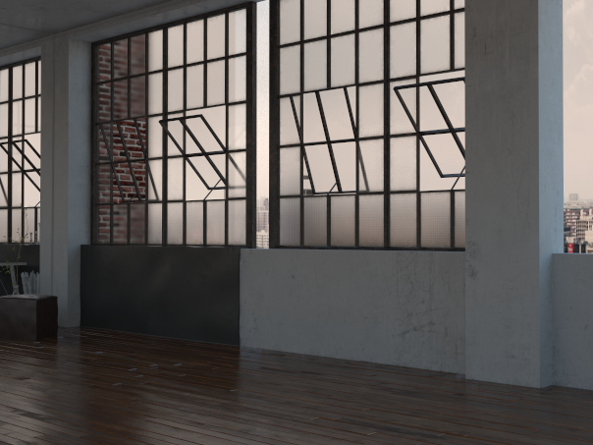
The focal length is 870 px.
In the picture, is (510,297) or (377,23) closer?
(510,297)

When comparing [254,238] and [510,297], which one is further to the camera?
[254,238]

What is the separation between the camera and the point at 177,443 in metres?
4.21

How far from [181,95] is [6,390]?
13.1ft

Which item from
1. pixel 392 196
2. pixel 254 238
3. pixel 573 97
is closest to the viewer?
pixel 392 196

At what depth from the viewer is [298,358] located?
23.5ft

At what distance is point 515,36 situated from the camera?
19.3ft

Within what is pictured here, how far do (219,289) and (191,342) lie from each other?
58cm

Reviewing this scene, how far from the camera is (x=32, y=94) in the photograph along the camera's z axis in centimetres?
1064

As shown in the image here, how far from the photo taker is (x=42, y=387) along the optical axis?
18.9ft

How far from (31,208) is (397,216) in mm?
5467

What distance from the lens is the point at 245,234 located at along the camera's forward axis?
317 inches

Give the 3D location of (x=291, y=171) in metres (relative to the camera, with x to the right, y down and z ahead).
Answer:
(-0.05, -0.45, 7.72)

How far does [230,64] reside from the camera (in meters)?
8.26

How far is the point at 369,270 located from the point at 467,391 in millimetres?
1566

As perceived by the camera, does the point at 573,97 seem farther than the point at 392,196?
Yes

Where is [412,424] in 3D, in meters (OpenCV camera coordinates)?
(0.62, 1.07, 4.63)

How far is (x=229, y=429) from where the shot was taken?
4.50 metres

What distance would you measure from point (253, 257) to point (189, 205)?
1.16 metres

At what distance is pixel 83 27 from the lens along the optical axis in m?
9.35

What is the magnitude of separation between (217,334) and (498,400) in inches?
133

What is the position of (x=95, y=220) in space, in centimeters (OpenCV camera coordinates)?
(-224, -2, 970)

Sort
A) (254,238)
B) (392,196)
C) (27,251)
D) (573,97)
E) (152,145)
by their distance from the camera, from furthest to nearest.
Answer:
(573,97)
(27,251)
(152,145)
(254,238)
(392,196)
